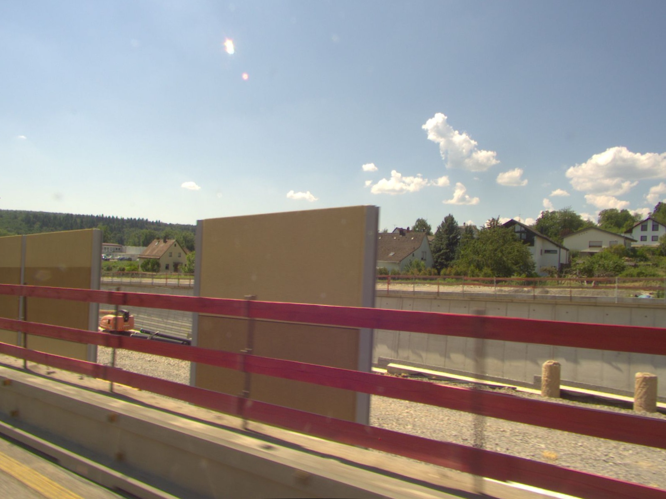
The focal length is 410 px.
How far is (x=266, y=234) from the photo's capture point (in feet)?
31.9

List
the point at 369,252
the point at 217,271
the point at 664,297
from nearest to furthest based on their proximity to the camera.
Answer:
the point at 369,252, the point at 217,271, the point at 664,297

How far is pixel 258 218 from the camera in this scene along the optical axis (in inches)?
389

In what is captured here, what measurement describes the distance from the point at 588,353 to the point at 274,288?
902 inches

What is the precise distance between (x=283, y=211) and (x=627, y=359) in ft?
78.0

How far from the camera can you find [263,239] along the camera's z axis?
9.78 metres

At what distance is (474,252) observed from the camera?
57.6m

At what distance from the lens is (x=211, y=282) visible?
10.6 metres

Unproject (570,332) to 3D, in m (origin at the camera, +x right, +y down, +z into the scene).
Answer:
(14.32, 4.81, 25.51)

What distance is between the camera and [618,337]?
24349mm

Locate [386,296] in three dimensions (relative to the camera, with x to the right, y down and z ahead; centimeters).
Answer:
(410, 343, 3139)

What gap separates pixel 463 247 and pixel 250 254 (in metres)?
63.6

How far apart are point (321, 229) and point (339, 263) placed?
84 cm

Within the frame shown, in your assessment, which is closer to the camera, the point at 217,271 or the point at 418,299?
the point at 217,271

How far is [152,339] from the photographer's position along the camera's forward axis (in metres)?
29.3

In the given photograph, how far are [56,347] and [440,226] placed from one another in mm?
69754

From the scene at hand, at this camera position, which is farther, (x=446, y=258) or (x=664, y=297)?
(x=446, y=258)

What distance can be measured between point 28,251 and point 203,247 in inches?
387

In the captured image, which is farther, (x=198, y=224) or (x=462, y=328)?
(x=462, y=328)

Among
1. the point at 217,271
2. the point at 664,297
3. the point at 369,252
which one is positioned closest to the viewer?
the point at 369,252

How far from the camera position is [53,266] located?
14553 mm

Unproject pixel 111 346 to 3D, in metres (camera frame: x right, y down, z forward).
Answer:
(-16.76, 7.03, 29.88)

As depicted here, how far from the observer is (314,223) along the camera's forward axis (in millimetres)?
9116
